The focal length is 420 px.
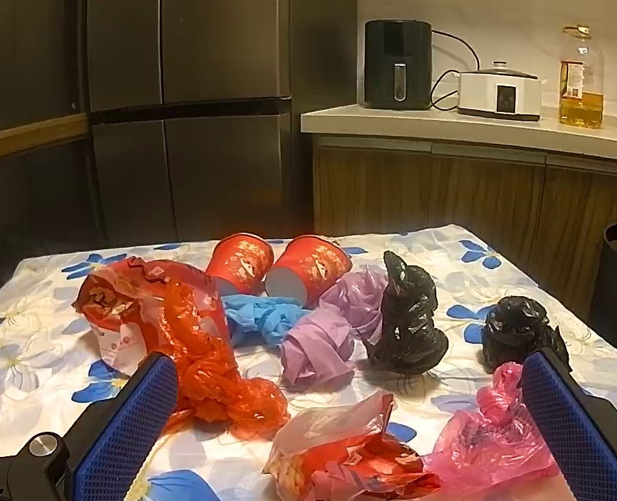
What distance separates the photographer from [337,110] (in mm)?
1149

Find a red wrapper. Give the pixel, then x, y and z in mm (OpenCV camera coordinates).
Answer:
(350, 468), at (19, 109, 189)

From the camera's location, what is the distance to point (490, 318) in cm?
33.1

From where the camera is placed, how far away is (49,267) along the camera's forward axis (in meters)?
0.557

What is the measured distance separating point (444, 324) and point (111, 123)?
1.160 m

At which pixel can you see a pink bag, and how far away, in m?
(492, 436), 0.222 m

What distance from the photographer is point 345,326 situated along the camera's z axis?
1.117 feet

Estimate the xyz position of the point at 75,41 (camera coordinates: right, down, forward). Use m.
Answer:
(-0.824, -0.708, 1.156)

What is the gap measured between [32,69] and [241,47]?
74.9 centimetres

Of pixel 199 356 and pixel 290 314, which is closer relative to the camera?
pixel 199 356

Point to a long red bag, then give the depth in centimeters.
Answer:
(187, 341), 28.1 centimeters

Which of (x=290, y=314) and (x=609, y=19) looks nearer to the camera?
(x=290, y=314)

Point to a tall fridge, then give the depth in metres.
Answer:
(200, 34), 0.939 metres

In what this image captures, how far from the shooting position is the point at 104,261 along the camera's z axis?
574mm

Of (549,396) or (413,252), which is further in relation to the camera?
(413,252)

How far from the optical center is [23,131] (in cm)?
100.3

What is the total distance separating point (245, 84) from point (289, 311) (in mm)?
742

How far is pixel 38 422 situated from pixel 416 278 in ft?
1.064

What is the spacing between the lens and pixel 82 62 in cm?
117.1

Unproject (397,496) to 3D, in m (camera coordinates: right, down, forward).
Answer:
(0.047, 0.139, 0.203)

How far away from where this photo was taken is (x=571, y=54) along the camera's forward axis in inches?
40.20
